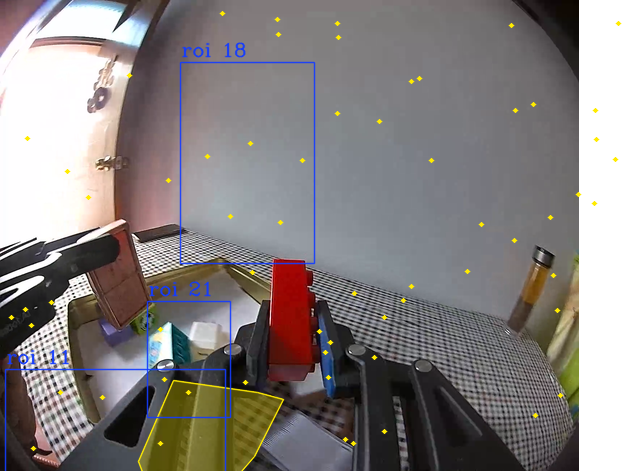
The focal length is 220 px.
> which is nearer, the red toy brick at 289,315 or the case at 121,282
The red toy brick
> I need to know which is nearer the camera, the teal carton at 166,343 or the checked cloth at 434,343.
The teal carton
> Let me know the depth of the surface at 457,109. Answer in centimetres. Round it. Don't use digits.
Thirty-one centimetres
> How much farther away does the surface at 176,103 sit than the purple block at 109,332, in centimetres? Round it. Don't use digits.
Forty centimetres
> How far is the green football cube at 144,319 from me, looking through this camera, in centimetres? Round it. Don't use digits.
Twenty-two centimetres
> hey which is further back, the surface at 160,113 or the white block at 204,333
The surface at 160,113
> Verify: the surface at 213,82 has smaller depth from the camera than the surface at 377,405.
No
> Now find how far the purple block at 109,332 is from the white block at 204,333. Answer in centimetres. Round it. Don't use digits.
Thirteen centimetres
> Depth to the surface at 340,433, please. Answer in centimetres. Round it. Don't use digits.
Sixteen centimetres
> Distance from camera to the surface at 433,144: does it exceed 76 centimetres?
No
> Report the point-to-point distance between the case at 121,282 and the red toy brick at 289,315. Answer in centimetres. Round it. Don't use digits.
Twelve centimetres
